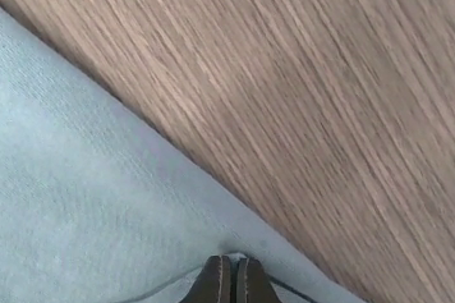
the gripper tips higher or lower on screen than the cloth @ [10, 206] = lower
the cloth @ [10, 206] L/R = left
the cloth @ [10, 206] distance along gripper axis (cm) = 1.4
